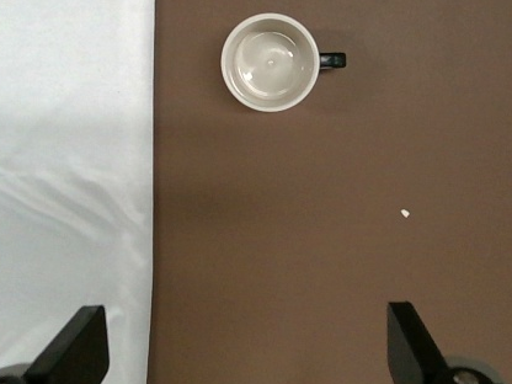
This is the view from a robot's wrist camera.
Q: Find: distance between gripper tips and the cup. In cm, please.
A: 39.4 cm away.
